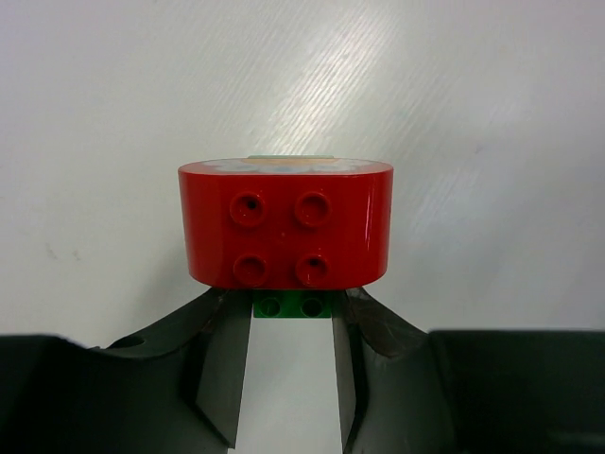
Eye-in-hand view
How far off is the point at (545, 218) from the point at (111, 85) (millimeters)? around 341 millimeters
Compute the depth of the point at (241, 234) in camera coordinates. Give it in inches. around 3.8 inches
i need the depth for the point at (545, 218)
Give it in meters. around 0.298 meters
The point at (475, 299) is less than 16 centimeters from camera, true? no
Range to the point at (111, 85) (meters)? around 0.242 meters
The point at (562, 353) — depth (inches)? around 1.3 inches
